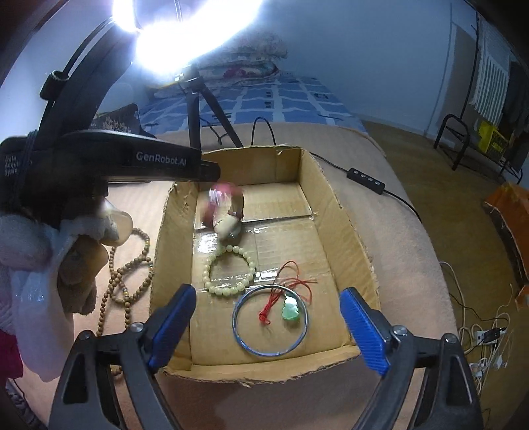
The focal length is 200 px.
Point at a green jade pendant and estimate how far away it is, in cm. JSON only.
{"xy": [290, 309], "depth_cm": 18.0}
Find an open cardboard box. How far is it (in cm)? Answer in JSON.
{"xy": [334, 205], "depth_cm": 20.6}
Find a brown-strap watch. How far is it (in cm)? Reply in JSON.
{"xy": [228, 215], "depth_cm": 23.2}
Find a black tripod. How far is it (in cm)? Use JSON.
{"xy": [194, 117], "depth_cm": 27.0}
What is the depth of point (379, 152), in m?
0.405
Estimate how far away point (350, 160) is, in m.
0.367
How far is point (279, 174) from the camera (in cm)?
29.9
